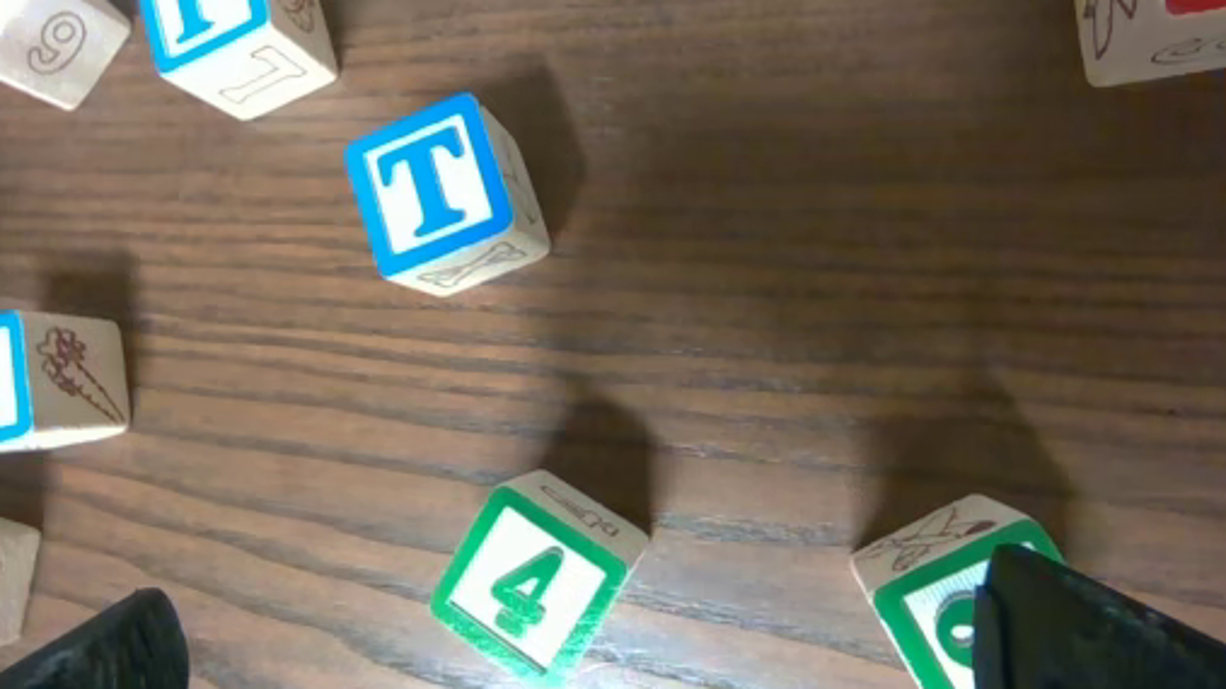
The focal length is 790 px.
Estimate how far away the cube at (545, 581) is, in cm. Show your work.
Actual size ≈ 2.9 cm
Endpoints: (469, 534), (603, 617)
Apparent size = sqrt((603 - 469)^2 + (617 - 534)^2) = 158 px
Depth = focal length * actual size / apparent size = 790 * 2.9 / 158 = 14.5 cm
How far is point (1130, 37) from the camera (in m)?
0.137
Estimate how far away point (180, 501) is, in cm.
20.2
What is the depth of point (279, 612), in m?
0.193
